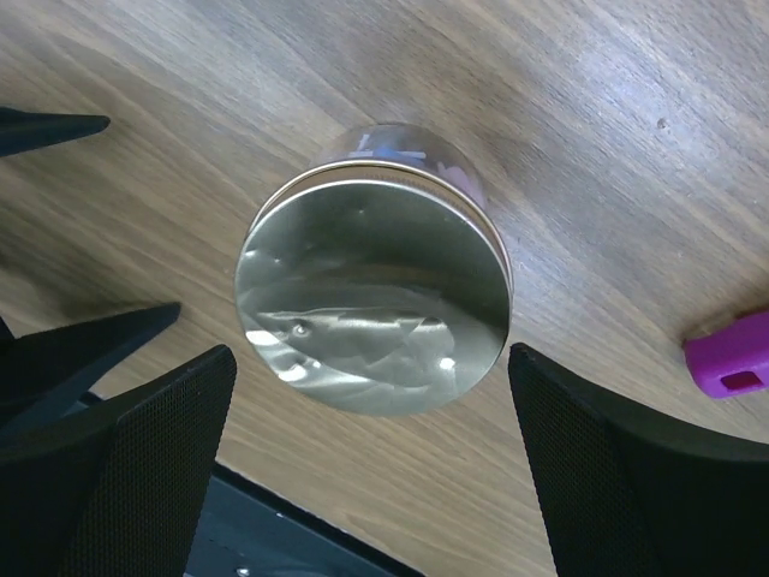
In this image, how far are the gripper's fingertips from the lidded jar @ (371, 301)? 2.2 cm
